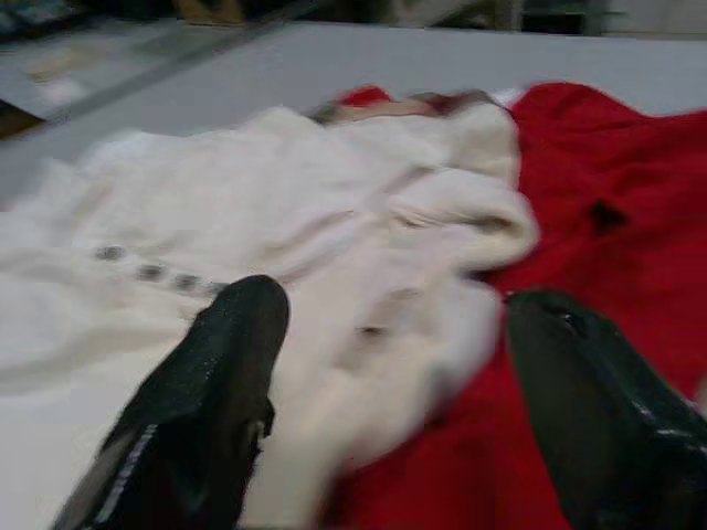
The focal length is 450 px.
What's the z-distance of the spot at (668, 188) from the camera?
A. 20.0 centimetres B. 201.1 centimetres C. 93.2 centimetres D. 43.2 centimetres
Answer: A
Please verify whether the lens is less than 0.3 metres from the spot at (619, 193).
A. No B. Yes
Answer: B
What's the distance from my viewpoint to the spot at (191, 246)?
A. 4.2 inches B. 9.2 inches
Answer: B
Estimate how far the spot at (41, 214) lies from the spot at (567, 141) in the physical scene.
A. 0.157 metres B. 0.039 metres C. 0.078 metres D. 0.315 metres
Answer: D
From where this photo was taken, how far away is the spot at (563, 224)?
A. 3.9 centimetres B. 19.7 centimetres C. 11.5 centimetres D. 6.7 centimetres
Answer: B
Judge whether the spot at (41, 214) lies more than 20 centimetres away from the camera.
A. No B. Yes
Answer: B
